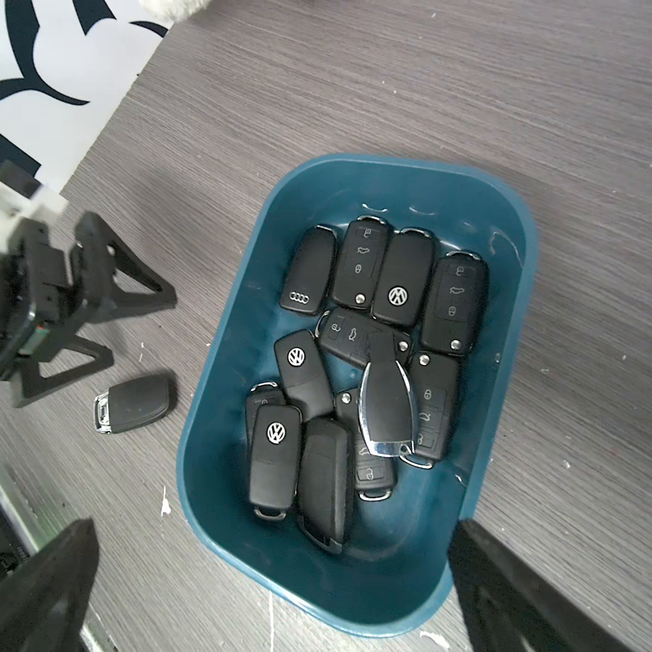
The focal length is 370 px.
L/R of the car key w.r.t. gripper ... left
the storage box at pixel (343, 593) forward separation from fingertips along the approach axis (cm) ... 5.9
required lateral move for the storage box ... right
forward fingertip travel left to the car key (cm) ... 19.1
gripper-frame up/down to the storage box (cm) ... down: 12.7
